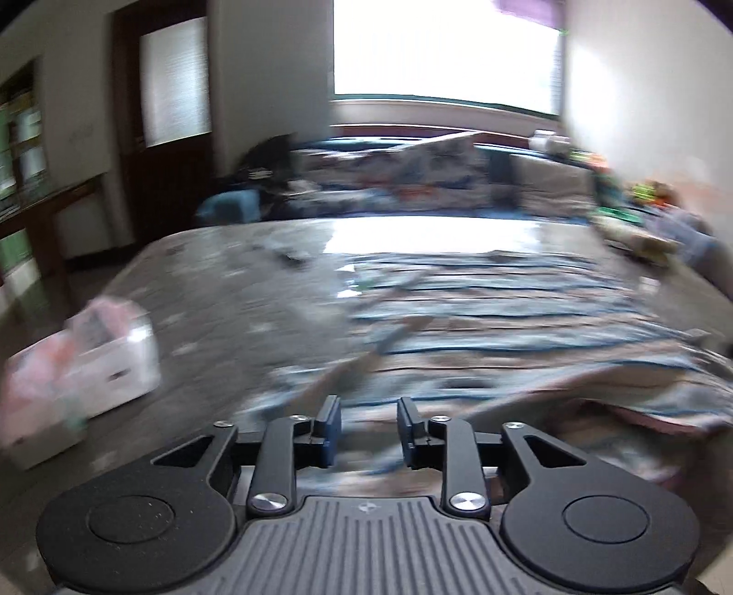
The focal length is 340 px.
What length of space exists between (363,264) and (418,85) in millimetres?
2673

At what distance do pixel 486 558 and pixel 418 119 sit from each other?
111.70 inches

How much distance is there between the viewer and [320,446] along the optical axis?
0.097 meters

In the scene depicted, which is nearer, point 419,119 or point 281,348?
point 281,348

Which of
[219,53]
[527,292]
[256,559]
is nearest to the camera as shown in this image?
[256,559]

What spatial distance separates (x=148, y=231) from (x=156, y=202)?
0.242 m

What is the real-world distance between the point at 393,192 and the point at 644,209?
63.12 inches

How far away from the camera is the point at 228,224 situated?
51.09 inches

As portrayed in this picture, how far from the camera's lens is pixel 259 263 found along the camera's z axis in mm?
478

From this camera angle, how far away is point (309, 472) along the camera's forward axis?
8.05 inches

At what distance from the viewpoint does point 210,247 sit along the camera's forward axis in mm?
543

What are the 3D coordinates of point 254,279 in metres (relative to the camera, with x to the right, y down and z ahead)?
(-0.156, -0.056, 0.439)

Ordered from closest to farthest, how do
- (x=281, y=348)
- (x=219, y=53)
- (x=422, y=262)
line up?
1. (x=281, y=348)
2. (x=422, y=262)
3. (x=219, y=53)

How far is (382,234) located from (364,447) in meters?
0.423

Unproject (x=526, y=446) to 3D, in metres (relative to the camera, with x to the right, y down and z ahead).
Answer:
(0.041, 0.033, 0.079)

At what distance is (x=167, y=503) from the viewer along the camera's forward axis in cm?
5.1

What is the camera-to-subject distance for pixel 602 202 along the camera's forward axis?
6.209ft

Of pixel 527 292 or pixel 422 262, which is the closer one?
pixel 527 292

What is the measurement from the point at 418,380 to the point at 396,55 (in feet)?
9.579

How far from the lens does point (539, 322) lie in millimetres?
356

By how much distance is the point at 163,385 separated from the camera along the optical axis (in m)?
0.273

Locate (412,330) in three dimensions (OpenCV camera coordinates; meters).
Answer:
(0.042, 0.009, 0.339)

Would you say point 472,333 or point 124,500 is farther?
point 472,333
